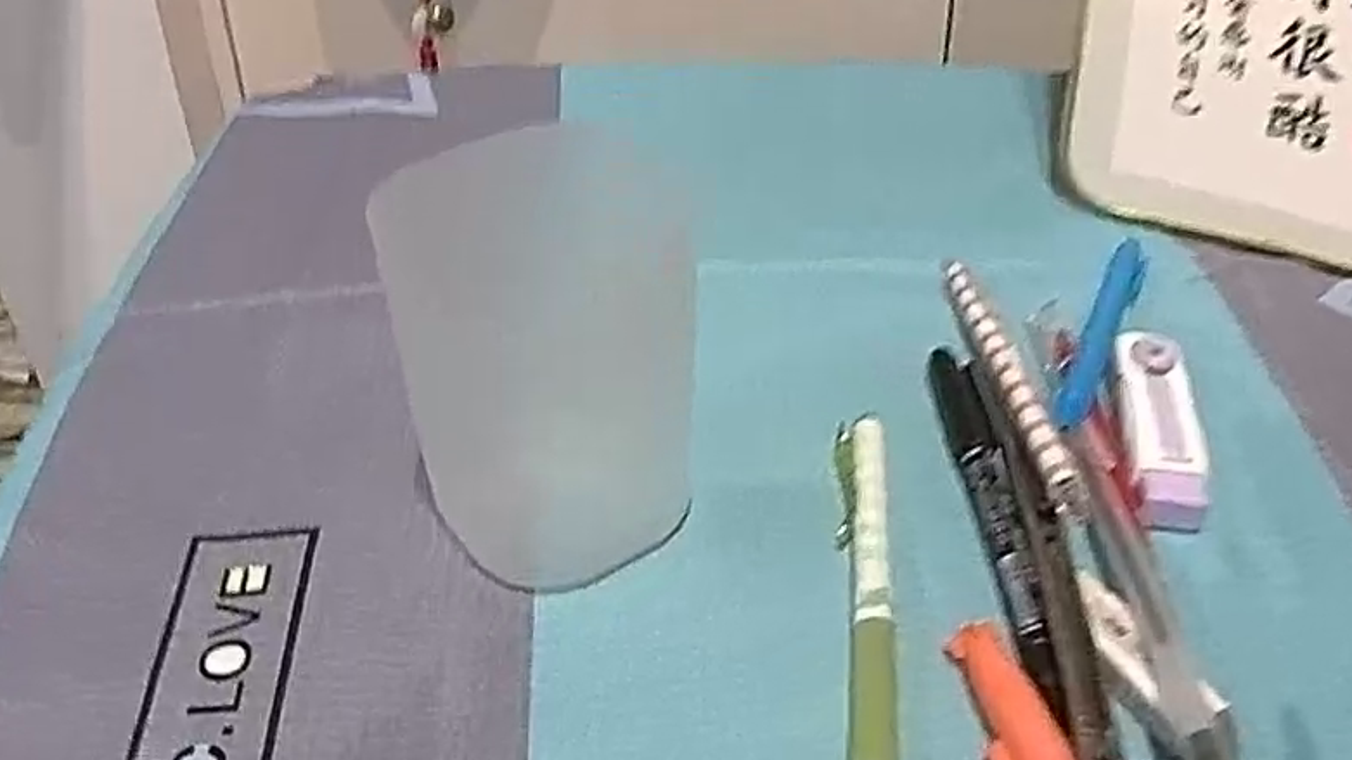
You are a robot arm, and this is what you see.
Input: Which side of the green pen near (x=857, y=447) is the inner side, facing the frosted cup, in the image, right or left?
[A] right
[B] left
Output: B
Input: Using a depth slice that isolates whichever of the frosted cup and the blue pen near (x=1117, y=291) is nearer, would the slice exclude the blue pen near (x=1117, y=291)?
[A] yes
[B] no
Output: A
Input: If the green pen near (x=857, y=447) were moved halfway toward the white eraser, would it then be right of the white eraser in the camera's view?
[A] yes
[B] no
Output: B
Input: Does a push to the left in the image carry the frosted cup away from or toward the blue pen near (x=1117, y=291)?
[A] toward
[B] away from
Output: B
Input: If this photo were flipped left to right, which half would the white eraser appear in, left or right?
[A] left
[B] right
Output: A
